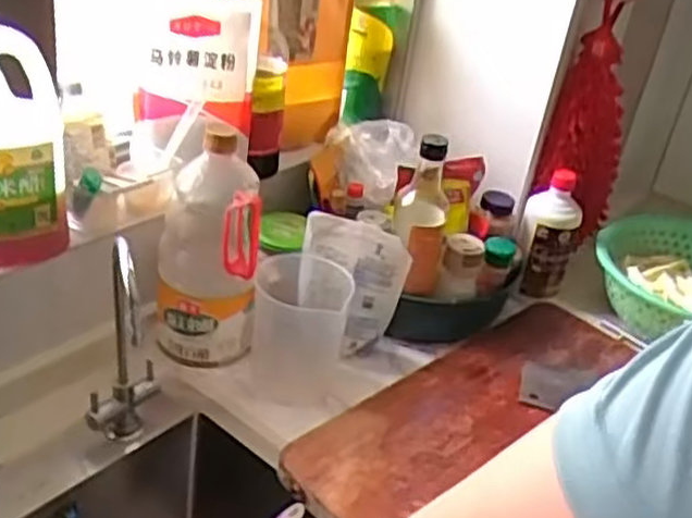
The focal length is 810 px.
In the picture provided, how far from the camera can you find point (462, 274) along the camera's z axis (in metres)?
1.01

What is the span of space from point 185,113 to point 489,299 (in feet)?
1.44

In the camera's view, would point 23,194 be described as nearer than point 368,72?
Yes

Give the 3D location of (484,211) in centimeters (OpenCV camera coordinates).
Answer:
(18.5, -6.3, 109.1)

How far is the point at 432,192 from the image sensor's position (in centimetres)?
98.5

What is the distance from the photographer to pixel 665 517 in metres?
0.23

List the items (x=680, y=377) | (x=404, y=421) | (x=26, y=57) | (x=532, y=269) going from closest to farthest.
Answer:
(x=680, y=377)
(x=26, y=57)
(x=404, y=421)
(x=532, y=269)

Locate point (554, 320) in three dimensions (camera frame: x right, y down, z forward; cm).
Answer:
(27.7, 8.2, 109.1)

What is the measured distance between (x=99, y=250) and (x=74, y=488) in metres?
0.24

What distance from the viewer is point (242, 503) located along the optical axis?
89.3 centimetres

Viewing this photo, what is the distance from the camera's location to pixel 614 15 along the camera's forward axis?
104.5 cm

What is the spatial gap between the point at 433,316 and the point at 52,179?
0.49 m

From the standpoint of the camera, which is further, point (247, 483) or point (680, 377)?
point (247, 483)

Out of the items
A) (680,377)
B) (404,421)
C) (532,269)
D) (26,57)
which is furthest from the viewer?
(532,269)

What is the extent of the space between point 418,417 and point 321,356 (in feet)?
0.52

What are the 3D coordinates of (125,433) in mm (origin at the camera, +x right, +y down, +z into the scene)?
(-233, 185, 854)

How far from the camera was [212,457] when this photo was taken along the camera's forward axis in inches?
35.40

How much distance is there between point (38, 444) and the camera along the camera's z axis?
2.682 ft

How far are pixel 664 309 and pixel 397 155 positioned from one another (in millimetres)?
402

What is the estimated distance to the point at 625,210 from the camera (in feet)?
4.45

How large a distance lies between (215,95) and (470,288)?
39.7 centimetres

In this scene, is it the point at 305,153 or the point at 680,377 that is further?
the point at 305,153

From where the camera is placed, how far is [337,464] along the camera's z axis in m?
0.82
